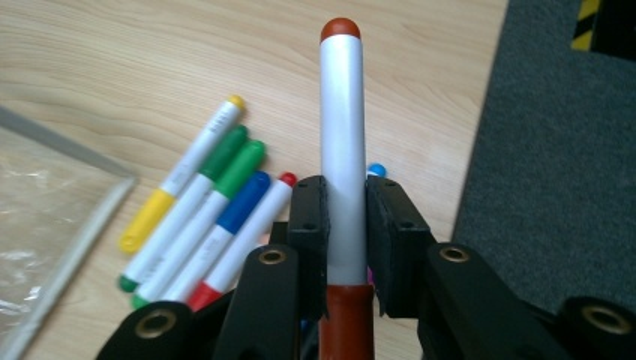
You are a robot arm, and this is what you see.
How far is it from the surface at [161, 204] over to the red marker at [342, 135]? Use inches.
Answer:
~6.4 inches.
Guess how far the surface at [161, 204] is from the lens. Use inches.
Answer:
~8.8 inches.
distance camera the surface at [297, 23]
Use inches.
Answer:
~11.4 inches.
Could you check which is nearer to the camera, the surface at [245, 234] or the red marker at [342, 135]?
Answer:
The red marker at [342, 135].
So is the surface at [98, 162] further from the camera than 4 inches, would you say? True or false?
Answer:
True.
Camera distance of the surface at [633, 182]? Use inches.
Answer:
~35.6 inches.
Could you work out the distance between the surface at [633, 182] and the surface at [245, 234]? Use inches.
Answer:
~45.6 inches.
